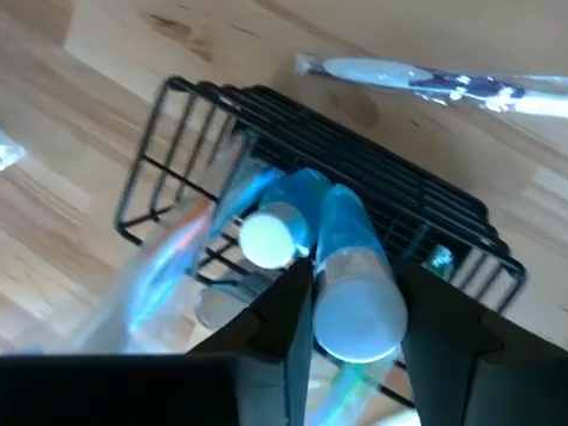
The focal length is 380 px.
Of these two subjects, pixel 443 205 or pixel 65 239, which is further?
pixel 65 239

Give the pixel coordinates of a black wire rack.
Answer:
[412,191]

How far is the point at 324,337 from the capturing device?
0.084 m

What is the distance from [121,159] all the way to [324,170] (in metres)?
0.180

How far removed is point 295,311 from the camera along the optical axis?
7.3cm

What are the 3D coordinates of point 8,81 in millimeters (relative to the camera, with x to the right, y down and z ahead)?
(-204, -99, 305)

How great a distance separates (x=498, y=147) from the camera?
0.211m

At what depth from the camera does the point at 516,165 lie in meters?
0.210

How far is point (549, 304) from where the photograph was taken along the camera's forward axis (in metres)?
0.216

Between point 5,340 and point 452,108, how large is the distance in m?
0.429

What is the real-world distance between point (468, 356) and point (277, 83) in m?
0.217

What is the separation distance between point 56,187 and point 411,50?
11.06 inches

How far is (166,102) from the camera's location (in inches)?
10.70

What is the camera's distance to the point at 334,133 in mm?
225

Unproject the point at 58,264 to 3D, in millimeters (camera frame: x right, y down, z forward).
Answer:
(-186, 43, 335)

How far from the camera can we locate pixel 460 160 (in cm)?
22.1

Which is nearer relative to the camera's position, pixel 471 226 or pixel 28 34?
pixel 471 226
